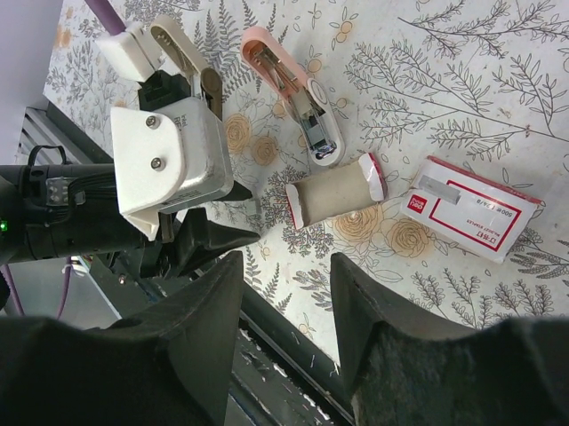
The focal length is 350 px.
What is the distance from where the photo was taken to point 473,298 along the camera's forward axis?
0.216 metres

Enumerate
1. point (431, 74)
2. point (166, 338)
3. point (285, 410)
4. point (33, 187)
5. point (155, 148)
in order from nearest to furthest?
point (166, 338) < point (155, 148) < point (33, 187) < point (431, 74) < point (285, 410)

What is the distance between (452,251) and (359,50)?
0.530ft

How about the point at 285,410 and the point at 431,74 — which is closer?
the point at 431,74

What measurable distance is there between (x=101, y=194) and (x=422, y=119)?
209 mm

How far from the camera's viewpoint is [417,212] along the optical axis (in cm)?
22.3

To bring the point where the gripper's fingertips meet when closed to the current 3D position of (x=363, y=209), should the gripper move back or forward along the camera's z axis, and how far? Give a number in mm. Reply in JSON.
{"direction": "forward", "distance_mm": 108}

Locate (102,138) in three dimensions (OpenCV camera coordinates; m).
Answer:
(-0.256, -0.110, 0.478)

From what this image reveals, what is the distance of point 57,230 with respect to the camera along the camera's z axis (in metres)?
0.191

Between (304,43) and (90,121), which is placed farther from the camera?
(90,121)

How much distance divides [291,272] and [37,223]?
18.1 cm

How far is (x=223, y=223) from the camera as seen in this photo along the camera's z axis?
34.2 centimetres

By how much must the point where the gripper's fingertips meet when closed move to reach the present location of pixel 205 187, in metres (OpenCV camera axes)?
(-0.035, -0.031, 0.002)

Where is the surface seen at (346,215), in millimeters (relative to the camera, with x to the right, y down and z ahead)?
(44, -1, 263)

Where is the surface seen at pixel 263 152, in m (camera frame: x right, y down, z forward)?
(-0.022, -0.058, 0.313)

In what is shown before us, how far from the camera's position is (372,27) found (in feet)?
0.835

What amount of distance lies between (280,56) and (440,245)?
167 millimetres

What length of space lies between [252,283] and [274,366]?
75 mm

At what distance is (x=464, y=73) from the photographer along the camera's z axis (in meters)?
0.219

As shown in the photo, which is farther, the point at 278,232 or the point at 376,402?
the point at 278,232

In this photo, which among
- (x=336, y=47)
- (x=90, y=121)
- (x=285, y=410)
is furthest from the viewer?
(x=90, y=121)

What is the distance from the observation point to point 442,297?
0.226 metres

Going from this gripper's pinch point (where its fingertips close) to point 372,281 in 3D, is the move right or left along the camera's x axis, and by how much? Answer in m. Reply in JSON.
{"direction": "right", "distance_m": 0.026}

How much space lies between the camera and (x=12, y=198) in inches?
6.86

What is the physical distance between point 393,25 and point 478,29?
0.188 ft

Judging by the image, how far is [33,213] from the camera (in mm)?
184

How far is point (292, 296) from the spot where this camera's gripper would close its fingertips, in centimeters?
15.3
